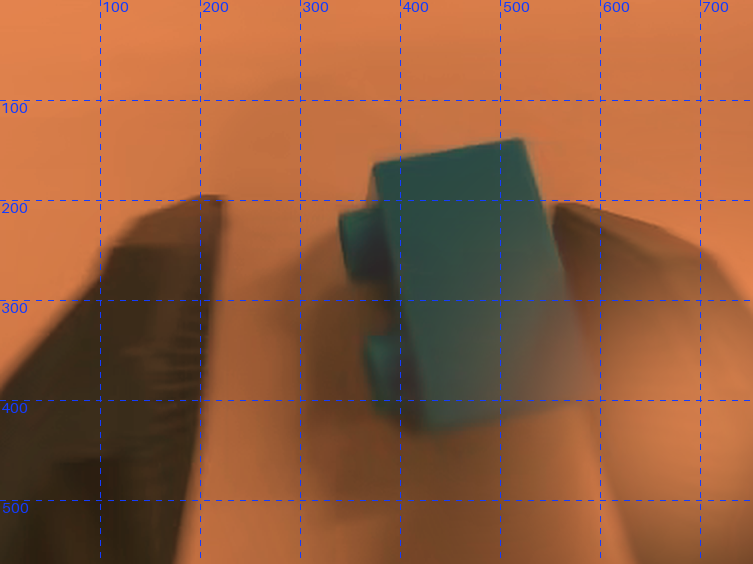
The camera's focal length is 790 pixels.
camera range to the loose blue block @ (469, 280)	3.5 inches.
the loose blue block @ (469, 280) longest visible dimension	1.2 inches.
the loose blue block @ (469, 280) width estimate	0.8 inches.
